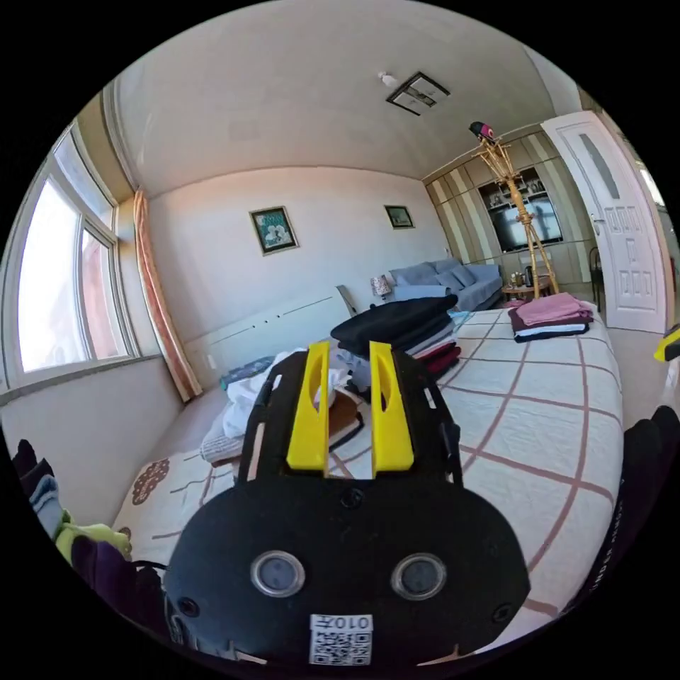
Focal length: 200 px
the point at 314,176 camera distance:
2.30 m.
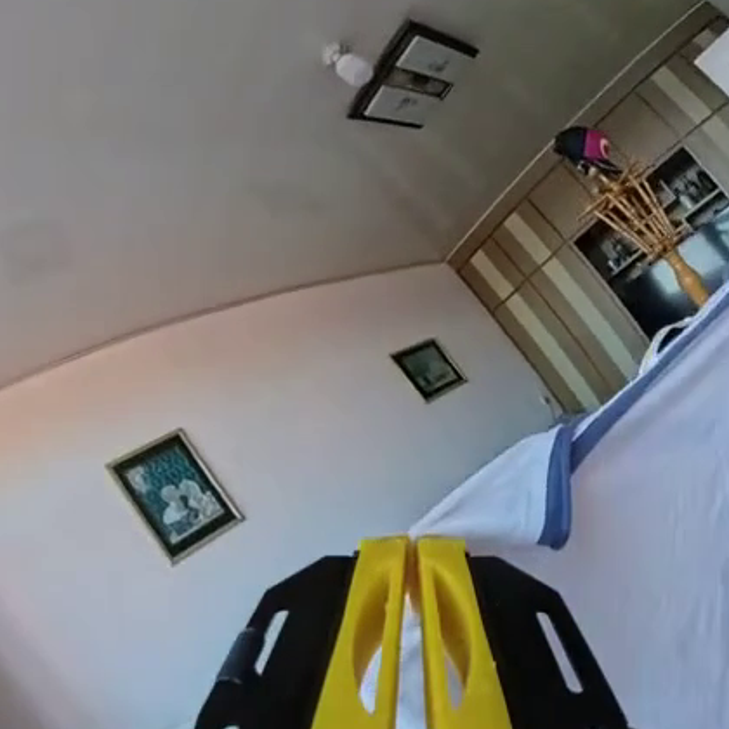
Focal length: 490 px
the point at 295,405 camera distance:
3.09 m.
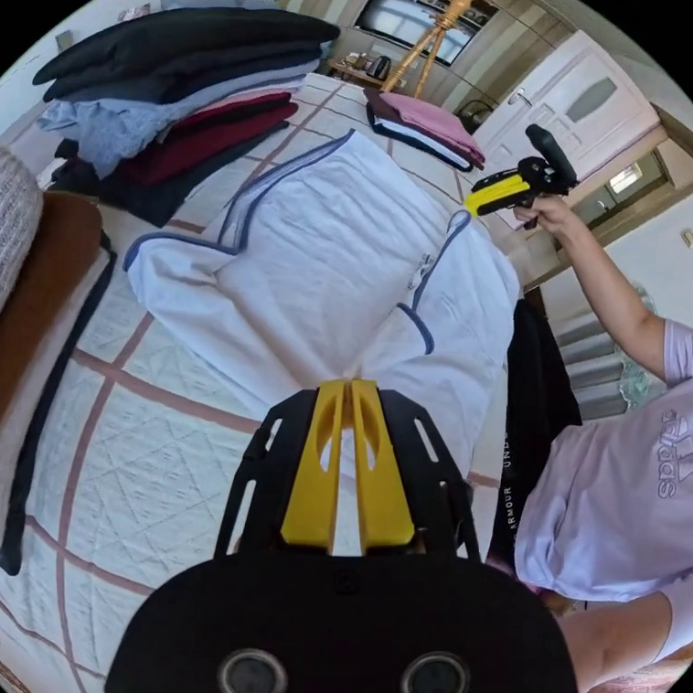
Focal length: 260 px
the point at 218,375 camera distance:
0.22 m.
